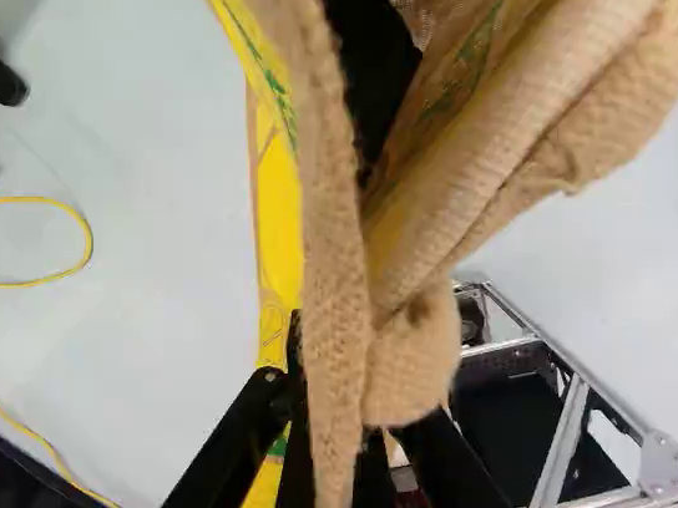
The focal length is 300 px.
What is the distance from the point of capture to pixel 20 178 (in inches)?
27.59

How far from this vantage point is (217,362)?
2.880ft

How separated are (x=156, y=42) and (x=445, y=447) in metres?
0.839

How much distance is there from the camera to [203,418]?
948mm

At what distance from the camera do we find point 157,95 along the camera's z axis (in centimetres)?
64.5

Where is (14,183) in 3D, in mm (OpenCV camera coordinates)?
(-809, -175, 704)

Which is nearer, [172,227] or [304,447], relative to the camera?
[304,447]

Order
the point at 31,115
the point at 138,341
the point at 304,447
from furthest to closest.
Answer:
the point at 138,341 > the point at 31,115 > the point at 304,447

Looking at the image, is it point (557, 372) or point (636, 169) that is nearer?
point (557, 372)

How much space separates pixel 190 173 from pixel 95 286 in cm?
43.2

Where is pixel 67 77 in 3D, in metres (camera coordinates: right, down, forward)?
(-0.602, -0.392, 0.630)

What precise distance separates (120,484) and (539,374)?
1.415 meters

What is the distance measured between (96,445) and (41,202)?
837 millimetres

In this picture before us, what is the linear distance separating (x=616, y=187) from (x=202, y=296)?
1087mm

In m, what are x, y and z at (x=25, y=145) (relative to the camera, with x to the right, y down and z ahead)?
(-0.748, -0.260, 0.675)

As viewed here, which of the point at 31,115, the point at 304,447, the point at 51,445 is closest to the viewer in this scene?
the point at 304,447

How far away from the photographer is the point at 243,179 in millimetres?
717

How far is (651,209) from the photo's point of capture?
72.7 centimetres

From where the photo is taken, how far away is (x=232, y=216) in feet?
2.412

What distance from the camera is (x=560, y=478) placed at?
300 mm

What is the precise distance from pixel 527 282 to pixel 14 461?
177.9cm

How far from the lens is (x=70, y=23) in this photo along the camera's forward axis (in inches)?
23.42

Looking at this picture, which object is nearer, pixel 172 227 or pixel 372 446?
pixel 372 446
